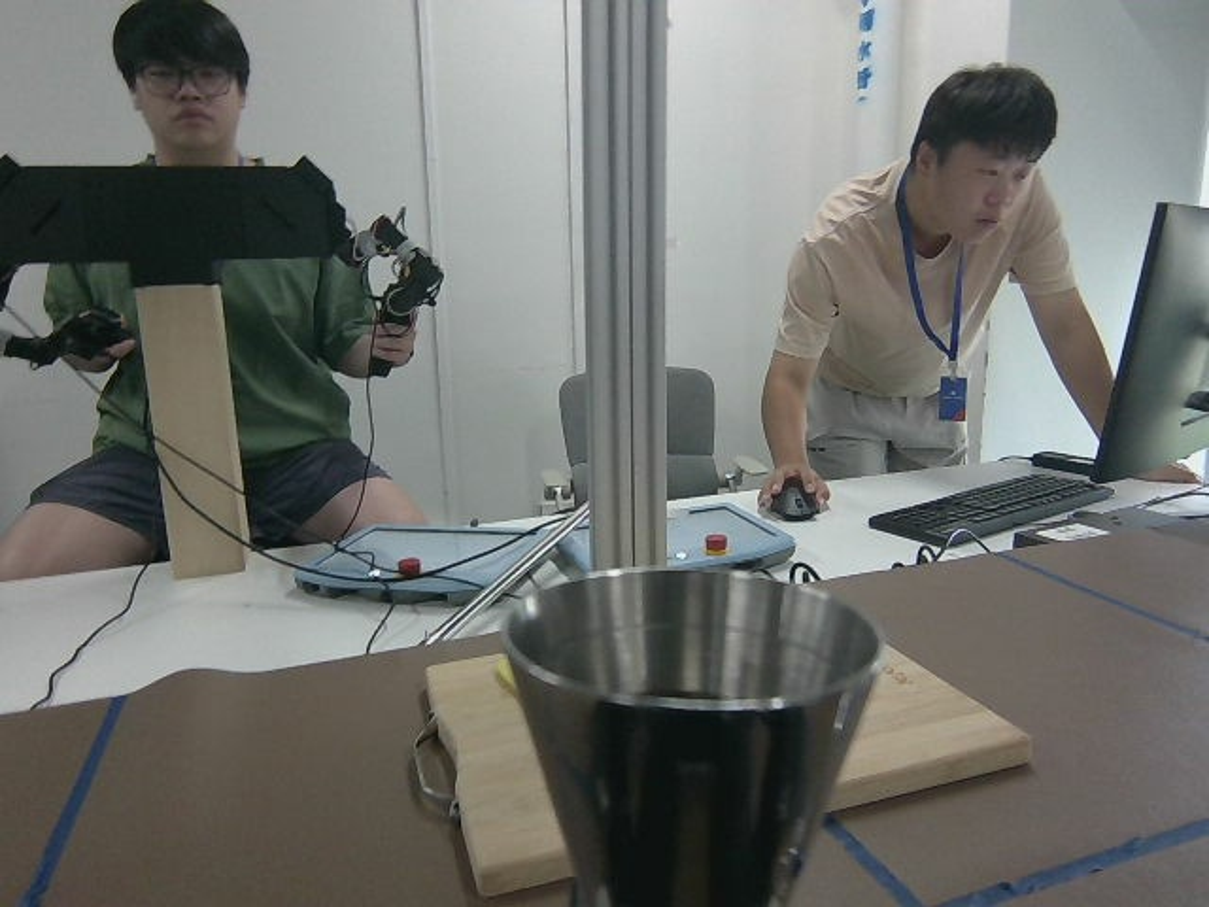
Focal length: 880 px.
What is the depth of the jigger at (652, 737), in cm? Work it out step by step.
True size ~ 7.1 cm
Endpoints: (533, 737), (851, 737)
Size in pixels = 851 - 533 = 318 px
Depth = focal length * true size / size in pixels = 880 * 7.1 / 318 = 19.6 cm
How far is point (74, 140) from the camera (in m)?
2.16
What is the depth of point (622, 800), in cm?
19.0
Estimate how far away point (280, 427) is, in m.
1.54
